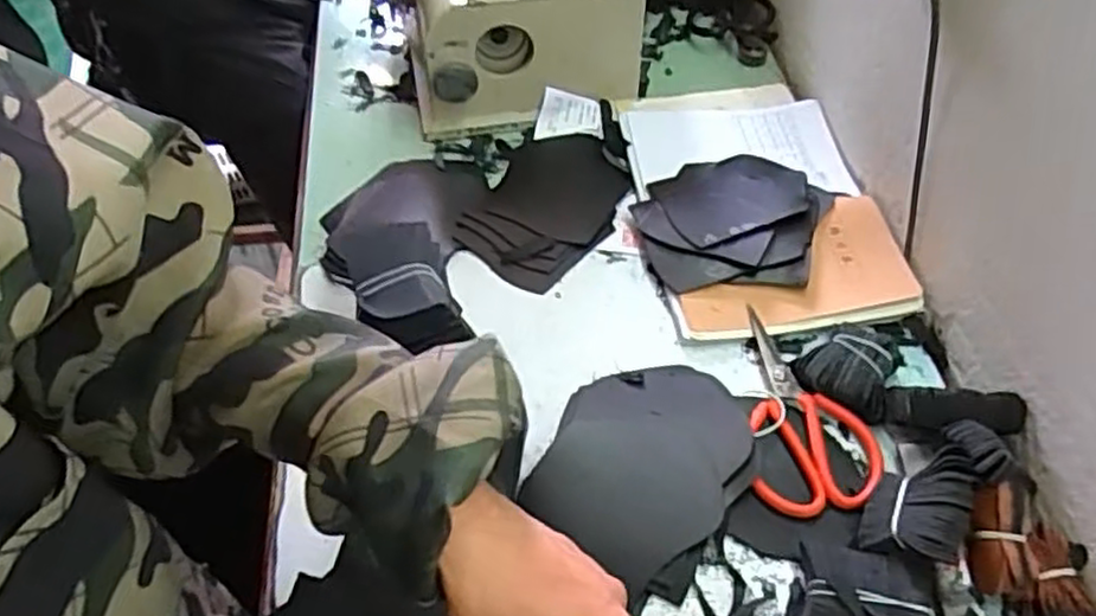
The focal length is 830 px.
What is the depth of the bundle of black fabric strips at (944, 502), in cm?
57.4
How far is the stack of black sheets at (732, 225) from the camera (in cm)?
77.0
